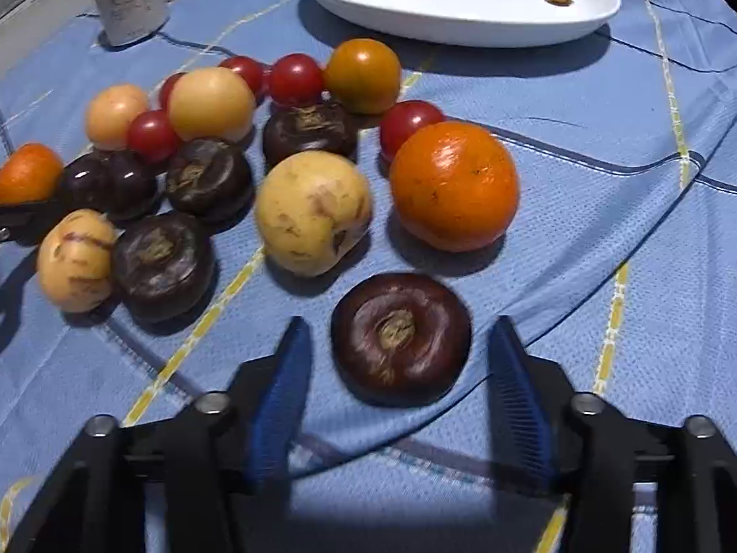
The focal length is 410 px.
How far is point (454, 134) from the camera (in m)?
0.132
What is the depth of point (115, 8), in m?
0.246
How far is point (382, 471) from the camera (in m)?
0.103
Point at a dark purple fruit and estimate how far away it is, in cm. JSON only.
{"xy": [163, 262], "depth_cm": 12.3}
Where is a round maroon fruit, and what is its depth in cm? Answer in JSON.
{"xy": [401, 331], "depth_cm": 11.2}
